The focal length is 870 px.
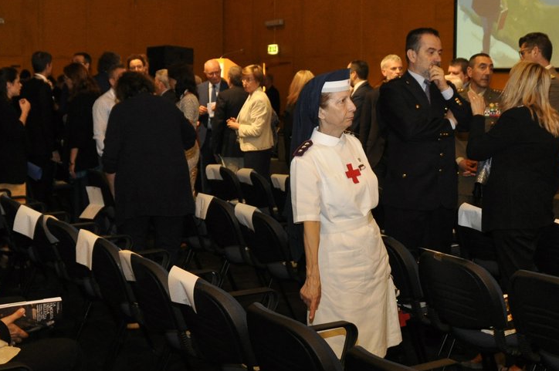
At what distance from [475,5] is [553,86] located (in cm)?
549

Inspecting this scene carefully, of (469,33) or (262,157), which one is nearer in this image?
(262,157)

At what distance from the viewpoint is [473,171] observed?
21.9ft

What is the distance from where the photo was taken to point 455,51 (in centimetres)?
1177

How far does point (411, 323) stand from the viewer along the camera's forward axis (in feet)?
14.8

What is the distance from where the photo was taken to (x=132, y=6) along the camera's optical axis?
16.4 m

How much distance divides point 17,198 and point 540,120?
481 centimetres

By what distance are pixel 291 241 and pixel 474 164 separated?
1.61 meters

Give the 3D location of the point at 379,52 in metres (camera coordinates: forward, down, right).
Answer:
(13.30, -2.05, 1.55)

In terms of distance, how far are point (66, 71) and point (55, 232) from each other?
468cm

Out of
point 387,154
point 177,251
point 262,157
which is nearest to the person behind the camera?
point 387,154

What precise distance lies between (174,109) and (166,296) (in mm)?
2470

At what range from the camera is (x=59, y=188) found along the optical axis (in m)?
11.6

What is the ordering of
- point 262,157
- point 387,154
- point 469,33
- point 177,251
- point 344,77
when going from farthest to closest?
point 469,33 > point 262,157 > point 177,251 > point 387,154 > point 344,77

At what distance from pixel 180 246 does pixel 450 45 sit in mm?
6765

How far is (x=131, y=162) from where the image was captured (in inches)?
226

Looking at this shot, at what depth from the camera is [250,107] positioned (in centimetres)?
834

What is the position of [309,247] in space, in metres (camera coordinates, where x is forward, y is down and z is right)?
(3.60, 0.26, 0.13)

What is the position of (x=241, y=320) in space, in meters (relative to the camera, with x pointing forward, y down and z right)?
(3.15, 0.49, -0.13)

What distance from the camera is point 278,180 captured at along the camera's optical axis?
22.1 feet

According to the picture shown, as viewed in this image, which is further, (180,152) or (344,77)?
(180,152)

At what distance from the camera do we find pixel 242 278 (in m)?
7.14
